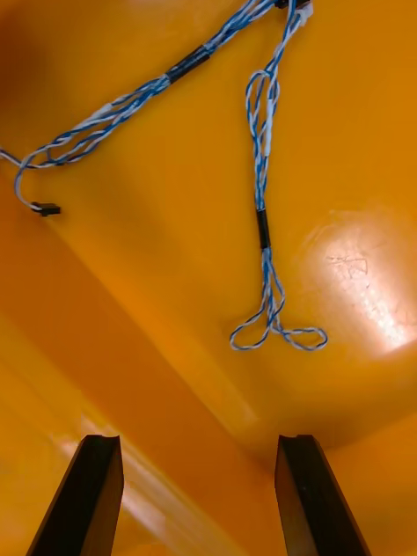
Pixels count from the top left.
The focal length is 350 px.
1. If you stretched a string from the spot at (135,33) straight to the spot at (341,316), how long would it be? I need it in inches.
6.7 inches
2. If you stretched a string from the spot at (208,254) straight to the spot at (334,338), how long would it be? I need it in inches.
3.5 inches
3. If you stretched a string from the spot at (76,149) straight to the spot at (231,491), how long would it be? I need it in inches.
7.8 inches
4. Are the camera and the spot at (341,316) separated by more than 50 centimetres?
no
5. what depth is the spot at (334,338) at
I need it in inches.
7.9 inches
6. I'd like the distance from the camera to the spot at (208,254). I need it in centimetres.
18.0 centimetres
